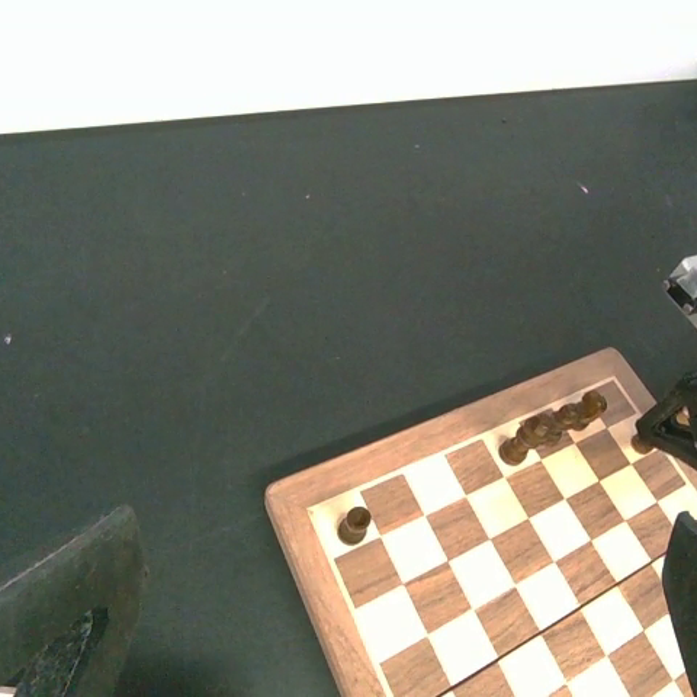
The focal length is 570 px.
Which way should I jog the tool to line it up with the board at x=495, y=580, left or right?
Right.
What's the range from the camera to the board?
13.3 inches.
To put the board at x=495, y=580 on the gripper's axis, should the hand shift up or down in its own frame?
Down.
